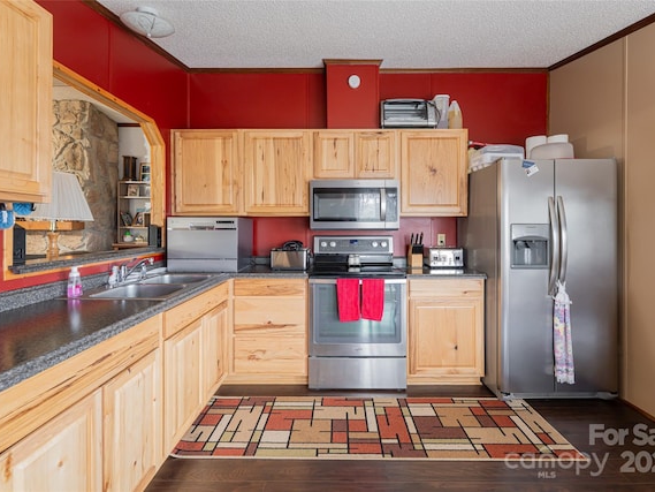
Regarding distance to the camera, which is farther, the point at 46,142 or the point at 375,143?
the point at 375,143

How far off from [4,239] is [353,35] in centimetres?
258

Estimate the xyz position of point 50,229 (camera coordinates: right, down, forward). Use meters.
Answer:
(-1.63, -0.10, 2.47)

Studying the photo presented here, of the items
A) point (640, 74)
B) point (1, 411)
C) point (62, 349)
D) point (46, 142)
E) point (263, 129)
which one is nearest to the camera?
point (1, 411)

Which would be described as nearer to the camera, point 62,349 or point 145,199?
point 62,349

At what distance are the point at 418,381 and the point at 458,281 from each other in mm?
861

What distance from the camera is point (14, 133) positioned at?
1.47 meters

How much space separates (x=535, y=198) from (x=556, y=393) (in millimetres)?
1416

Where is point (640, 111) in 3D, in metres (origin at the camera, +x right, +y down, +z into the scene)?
(2.13, -0.92, 2.74)

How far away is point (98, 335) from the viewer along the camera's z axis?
1.48 meters

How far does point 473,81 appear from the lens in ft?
12.6

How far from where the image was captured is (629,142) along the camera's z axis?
2836mm

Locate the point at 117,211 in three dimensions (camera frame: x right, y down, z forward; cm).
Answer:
(-207, -34, 413)

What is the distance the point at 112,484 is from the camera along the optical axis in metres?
1.58

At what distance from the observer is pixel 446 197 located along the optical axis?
3.46 meters

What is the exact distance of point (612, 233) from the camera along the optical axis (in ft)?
9.50

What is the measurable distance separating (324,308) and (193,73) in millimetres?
2533

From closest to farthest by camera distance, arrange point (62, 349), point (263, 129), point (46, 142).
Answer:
point (62, 349), point (46, 142), point (263, 129)

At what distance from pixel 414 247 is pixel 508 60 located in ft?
6.07

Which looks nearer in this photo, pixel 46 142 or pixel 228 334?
pixel 46 142

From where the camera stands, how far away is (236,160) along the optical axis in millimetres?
3505

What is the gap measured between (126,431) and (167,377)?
41 cm

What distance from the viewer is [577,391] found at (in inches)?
115
